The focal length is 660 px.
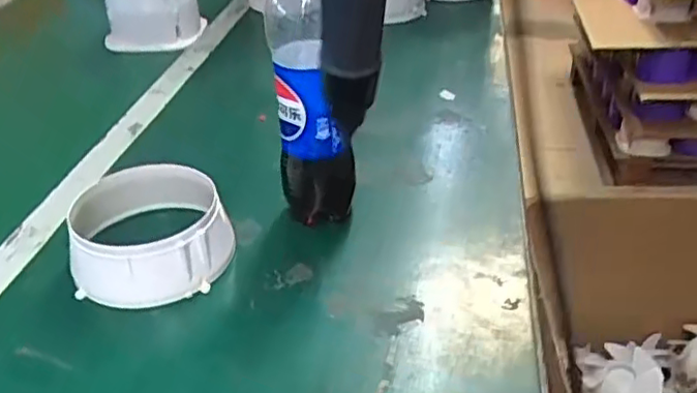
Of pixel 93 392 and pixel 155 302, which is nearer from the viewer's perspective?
pixel 93 392

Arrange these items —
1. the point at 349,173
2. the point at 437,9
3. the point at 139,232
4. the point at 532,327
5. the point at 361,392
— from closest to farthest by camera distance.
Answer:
the point at 361,392 → the point at 532,327 → the point at 349,173 → the point at 139,232 → the point at 437,9

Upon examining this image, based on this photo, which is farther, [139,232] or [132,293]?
[139,232]

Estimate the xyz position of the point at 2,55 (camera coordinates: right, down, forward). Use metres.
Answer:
(-0.731, -0.298, 1.386)

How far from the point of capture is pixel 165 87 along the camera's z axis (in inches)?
31.79

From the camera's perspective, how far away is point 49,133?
4.928 ft

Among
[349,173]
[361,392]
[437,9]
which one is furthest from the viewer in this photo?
[437,9]

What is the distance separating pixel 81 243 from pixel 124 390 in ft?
0.373

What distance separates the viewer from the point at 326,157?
513 mm

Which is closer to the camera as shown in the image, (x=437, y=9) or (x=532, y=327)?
(x=532, y=327)

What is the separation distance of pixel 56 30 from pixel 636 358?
1.205 m

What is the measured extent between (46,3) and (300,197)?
0.971 meters

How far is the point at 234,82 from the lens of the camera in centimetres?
71.4

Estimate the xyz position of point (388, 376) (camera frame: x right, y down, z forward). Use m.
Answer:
(0.026, 0.118, 0.428)

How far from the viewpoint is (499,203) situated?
64.9 centimetres

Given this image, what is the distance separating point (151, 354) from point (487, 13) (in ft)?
2.638

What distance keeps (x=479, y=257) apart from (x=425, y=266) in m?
0.045

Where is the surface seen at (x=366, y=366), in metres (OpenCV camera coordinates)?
(0.012, 0.112, 0.433)

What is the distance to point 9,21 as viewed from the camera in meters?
1.320

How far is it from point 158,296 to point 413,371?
0.193m

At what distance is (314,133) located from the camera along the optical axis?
0.509m

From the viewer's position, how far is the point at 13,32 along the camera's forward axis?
1340 mm

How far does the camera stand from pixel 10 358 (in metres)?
0.447
